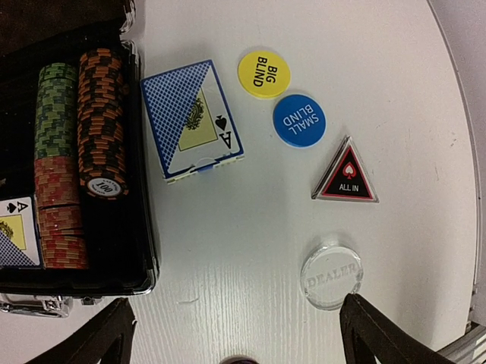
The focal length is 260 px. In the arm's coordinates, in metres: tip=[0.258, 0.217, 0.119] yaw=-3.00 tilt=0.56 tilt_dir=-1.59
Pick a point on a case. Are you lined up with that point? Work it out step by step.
Case: pixel (146, 254)
Going straight down, the gripper lands at: (221, 256)
Offset right in the picture ≈ -0.057 m
Offset up in the picture ≈ 0.008 m
Picture right, in the arm's axes = (cos(yaw), sin(yaw)) = (cos(-3.00), sin(-3.00)) = (-0.990, -0.141)
Picture up, in the arm's axes = (-sin(yaw), cos(yaw)) = (0.141, -0.990)
Move = offset right × picture right + offset up × picture up = -0.057 × (-0.990, -0.141) + 0.008 × (0.141, -0.990) = (0.058, 0.000) m
Target = tip + move = (0.258, 0.217) + (0.058, 0.000) = (0.316, 0.217) m
Length of the move = √(0.058² + 0.000²) = 0.058 m
Lined up (within 0.02 m)? 0.058 ≥ 0.02, so no
